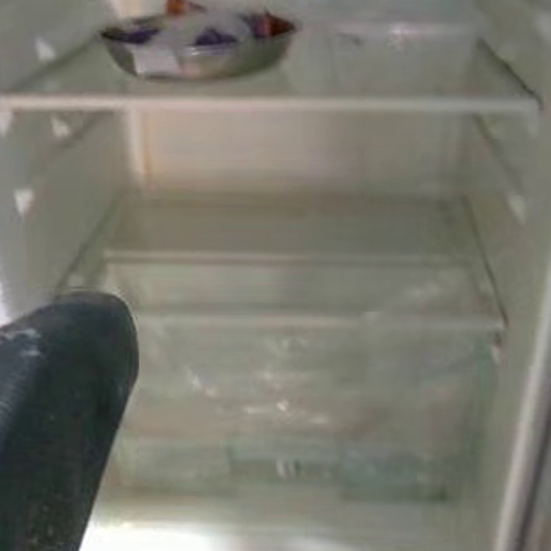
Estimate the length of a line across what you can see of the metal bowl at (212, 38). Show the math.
Physical span ≈ 13.7 cm
Opposite edges: (102, 38), (291, 38)
Span in pixels = 291 - 102 = 189 px
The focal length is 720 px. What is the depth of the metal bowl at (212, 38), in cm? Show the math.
Distance from the camera = focal length · physical span / span in pixels = 720 · 13.7 / 189 = 52.2 cm
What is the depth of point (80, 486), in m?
0.078
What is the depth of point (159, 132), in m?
0.760
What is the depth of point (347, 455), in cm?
67.3
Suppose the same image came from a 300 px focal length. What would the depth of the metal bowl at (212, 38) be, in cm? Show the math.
Distance from the camera = focal length · physical span / span in pixels = 300 · 13.7 / 189 = 21.7 cm
